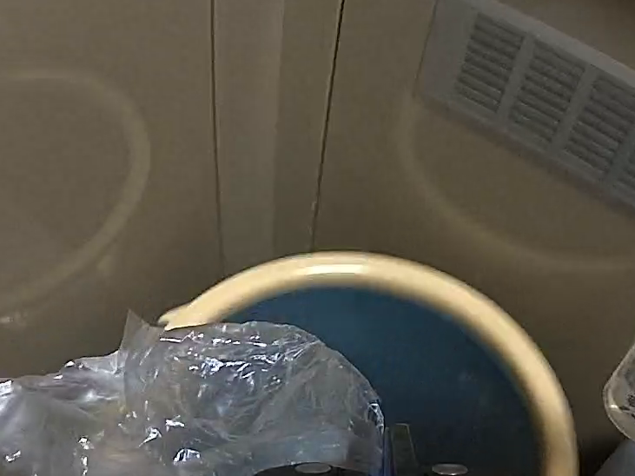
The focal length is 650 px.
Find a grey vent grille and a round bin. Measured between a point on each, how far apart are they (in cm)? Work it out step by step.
Grey vent grille: pixel (494, 65), depth ≈ 36.1 cm
Round bin: pixel (451, 367), depth ≈ 48.9 cm
Gap across the image ≈ 19.3 cm
Depth gap = 48.9 - 36.1 = 12.8 cm
Straight-line distance = sqrt(gap across the image^2 + depth gap^2) = sqrt(19.3^2 + 12.8^2) = 23.2 cm
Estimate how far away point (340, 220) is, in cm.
52.7
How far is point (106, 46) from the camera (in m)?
0.281
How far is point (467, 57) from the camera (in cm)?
36.8
